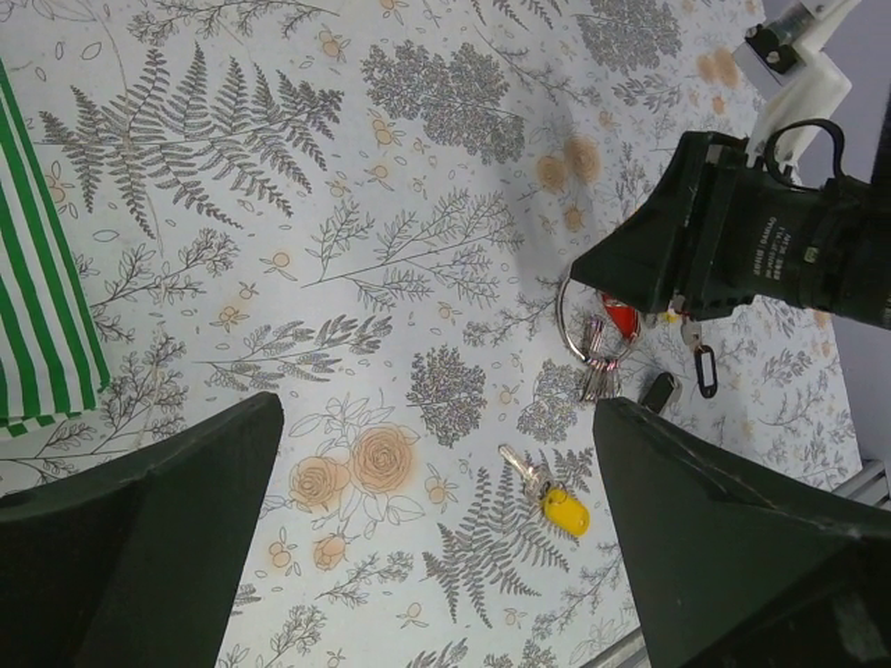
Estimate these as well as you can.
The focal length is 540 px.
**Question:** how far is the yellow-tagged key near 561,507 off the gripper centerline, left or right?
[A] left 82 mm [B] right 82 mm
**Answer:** B

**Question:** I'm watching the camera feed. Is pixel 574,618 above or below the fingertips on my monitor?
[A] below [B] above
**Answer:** A

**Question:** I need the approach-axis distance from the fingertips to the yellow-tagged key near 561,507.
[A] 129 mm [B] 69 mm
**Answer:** B

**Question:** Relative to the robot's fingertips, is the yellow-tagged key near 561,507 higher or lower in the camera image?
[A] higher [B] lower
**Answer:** B

